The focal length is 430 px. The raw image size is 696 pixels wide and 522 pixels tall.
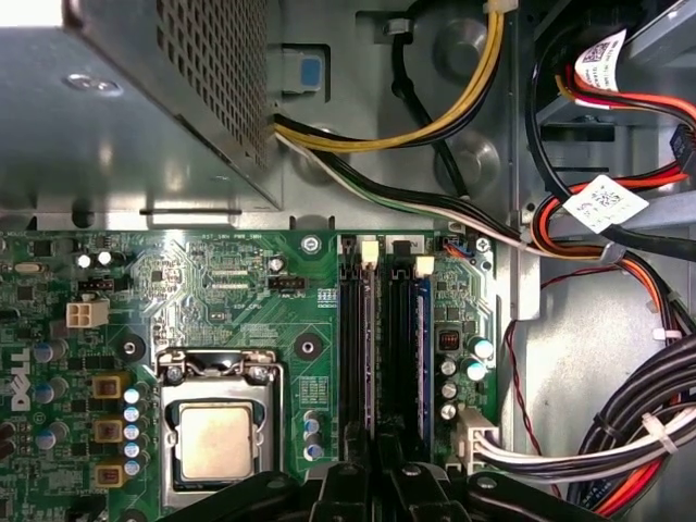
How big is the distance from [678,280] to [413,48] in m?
0.165

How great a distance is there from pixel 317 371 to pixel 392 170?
0.094 meters

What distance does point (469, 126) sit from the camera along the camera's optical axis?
0.193 metres

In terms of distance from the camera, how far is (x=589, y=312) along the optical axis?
201 millimetres

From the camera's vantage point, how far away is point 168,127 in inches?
2.79

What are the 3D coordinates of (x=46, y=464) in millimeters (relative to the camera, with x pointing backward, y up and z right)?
(-180, -84, -127)

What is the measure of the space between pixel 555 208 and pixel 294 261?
4.05 inches

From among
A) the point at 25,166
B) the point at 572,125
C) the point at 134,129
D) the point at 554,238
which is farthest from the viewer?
the point at 572,125

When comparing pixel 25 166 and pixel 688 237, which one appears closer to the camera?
pixel 25 166

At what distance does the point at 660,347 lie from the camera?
0.669 ft

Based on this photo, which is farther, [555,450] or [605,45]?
[555,450]

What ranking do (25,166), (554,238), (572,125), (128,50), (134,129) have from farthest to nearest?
1. (572,125)
2. (554,238)
3. (25,166)
4. (134,129)
5. (128,50)

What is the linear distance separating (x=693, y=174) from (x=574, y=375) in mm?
120

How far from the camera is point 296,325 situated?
182mm

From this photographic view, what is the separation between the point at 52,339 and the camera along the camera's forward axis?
180 millimetres

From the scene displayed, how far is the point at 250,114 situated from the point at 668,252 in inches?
4.93

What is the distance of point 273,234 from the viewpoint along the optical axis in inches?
7.18

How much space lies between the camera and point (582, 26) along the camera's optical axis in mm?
126

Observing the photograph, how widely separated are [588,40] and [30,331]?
9.16 inches

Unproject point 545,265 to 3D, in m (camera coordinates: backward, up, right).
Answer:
(-0.196, 0.000, 0.091)

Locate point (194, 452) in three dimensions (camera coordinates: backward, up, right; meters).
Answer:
(-0.176, -0.077, -0.063)

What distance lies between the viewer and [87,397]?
0.181 metres
